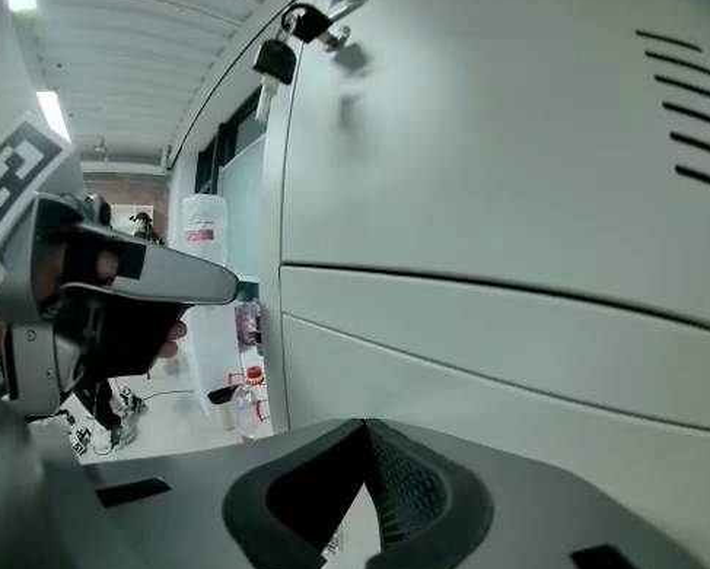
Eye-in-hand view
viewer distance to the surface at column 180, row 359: 1600 millimetres
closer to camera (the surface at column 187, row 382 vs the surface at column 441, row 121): The surface at column 441, row 121
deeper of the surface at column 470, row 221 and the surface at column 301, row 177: The surface at column 301, row 177
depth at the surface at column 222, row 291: 137 millimetres
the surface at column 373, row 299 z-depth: 93 millimetres
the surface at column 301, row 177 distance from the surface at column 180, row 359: 2229 millimetres
